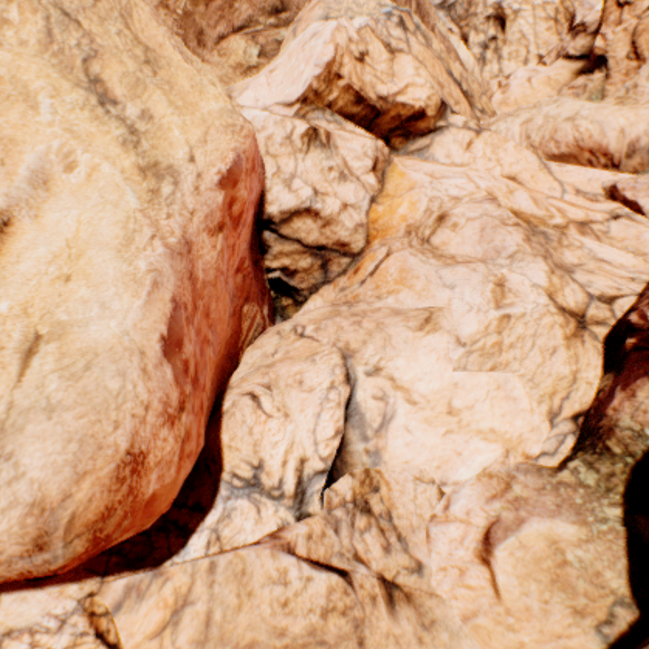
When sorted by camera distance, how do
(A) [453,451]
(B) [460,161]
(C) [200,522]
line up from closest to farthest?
(C) [200,522], (A) [453,451], (B) [460,161]

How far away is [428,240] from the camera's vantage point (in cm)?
1223

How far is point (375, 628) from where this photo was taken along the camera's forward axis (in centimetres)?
760

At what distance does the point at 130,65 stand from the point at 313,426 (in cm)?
703

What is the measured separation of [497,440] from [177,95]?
8.41 metres

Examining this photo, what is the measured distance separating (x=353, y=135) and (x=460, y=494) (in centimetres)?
983

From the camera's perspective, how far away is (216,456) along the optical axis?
959 centimetres

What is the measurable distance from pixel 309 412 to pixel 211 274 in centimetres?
328

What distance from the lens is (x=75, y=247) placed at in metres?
5.85

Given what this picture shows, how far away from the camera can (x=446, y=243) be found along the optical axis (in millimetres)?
11972

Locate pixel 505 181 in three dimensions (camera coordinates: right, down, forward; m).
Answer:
(4.94, -3.91, 13.22)

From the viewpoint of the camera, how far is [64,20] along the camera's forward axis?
8.02 metres

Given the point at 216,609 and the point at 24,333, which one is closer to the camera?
the point at 24,333

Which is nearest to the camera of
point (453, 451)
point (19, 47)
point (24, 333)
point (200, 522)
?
point (24, 333)

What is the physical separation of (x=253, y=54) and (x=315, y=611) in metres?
17.2

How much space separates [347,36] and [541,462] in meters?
12.7

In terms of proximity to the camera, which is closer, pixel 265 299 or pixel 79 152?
pixel 79 152

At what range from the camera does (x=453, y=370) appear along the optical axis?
9.93 m

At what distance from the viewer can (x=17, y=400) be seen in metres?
4.59

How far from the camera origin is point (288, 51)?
53.5 ft

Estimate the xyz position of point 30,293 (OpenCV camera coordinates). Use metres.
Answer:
(-3.11, -0.35, 5.26)

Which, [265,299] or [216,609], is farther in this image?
[265,299]

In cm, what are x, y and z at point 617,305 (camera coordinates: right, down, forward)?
(629, -43, 1056)
